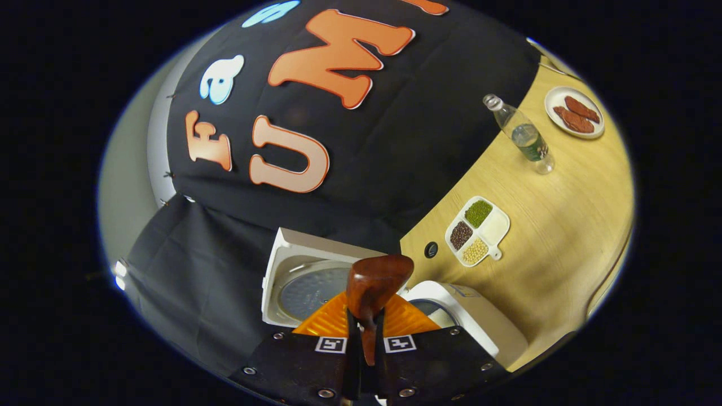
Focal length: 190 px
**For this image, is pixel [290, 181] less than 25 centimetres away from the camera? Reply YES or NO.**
NO

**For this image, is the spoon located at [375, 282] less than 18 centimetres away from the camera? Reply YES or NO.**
YES

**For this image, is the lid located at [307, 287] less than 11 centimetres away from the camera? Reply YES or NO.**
NO

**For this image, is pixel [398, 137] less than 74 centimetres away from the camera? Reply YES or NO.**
YES

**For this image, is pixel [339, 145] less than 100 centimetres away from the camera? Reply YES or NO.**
YES

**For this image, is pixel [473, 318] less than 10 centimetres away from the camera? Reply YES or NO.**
NO

